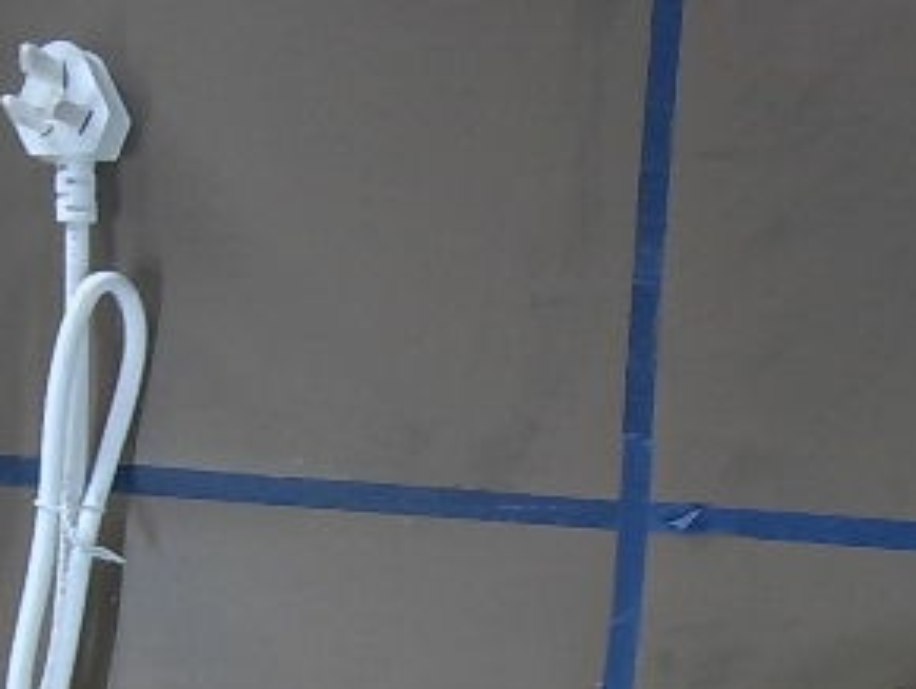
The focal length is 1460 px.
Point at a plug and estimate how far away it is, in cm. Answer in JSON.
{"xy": [64, 112], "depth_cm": 45.8}
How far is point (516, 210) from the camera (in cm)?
47.7
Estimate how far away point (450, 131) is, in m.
0.474
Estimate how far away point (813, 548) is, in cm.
48.7
